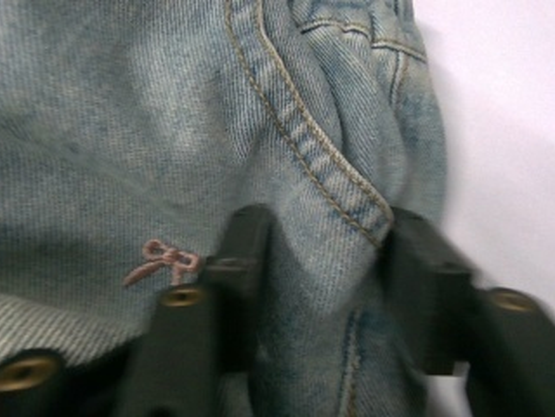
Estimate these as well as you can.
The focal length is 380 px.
How far is pixel (417, 19) located from pixel (373, 308)? In cm, please. Number only.
=> 13.5
Judging by depth only, is pixel (417, 19) nearer to the viewer than pixel (4, 98)? Write 1 for yes and 0 for no.
=> 0
Give the depth of pixel (373, 308) relative to the camera. In cm, please. Number only.
=> 9.1
